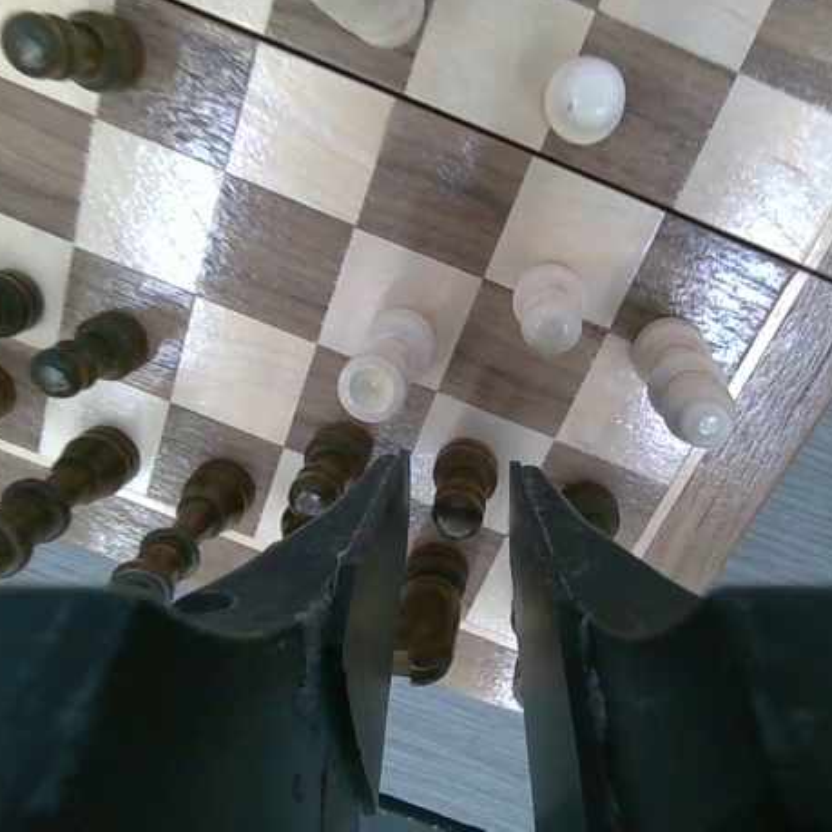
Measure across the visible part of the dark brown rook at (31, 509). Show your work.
Real span ≈ 1.4 cm
Endpoints: (14, 484), (52, 539)
Span in the image = √((52 - 14)² + (539 - 484)²) = 67 px
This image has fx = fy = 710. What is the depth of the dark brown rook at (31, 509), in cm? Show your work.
Depth = focal length · real span / span in the image = 710 · 1.4 / 67 = 14.8 cm
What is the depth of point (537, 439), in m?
0.171
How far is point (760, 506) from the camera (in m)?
0.172
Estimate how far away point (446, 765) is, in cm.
24.7
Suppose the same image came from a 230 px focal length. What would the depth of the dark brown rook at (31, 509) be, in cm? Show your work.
Depth = focal length · real span / span in the image = 230 · 1.4 / 67 = 4.8 cm
